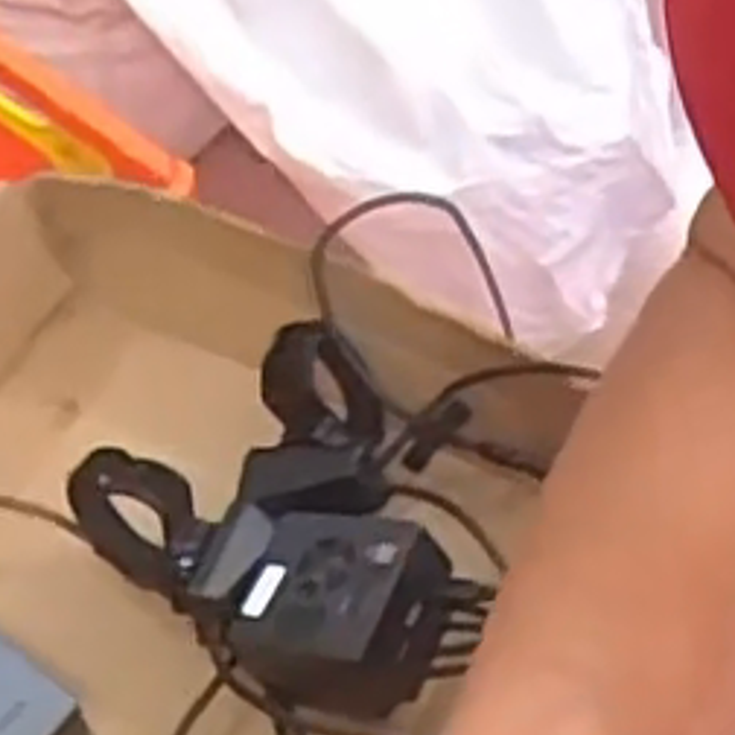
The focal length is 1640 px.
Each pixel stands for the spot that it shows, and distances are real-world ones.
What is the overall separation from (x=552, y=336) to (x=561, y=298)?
2.7 cm

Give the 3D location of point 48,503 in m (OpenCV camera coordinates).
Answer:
(-0.162, 0.069, 0.835)

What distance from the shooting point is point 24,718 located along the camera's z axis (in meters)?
0.69

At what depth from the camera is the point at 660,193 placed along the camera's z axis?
1.15 metres

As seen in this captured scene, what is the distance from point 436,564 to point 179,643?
13.0 cm

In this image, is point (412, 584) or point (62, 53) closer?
point (412, 584)

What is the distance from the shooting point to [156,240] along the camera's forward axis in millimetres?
832

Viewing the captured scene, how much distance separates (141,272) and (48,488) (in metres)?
0.12

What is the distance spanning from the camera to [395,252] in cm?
109.6

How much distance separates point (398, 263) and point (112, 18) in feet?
1.02

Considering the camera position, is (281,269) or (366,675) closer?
(366,675)

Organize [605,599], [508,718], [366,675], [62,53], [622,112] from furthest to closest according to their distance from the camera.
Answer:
[62,53] > [622,112] > [366,675] > [605,599] > [508,718]

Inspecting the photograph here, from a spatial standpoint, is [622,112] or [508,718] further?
[622,112]

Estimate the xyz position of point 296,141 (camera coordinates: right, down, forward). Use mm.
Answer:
(-48, -151, 1119)

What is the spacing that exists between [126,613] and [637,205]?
53.0 cm

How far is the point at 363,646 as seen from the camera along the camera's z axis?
69.0 centimetres

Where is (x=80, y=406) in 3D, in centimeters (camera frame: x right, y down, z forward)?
(-14.7, 2.0, 84.6)

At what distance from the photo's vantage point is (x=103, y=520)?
775mm

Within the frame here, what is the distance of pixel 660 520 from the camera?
1.031 ft

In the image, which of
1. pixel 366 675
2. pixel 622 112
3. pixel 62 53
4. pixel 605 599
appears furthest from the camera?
pixel 62 53

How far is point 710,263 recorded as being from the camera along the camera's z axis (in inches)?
14.65

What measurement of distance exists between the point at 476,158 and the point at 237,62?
0.18 meters

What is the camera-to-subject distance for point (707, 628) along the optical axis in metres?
0.31
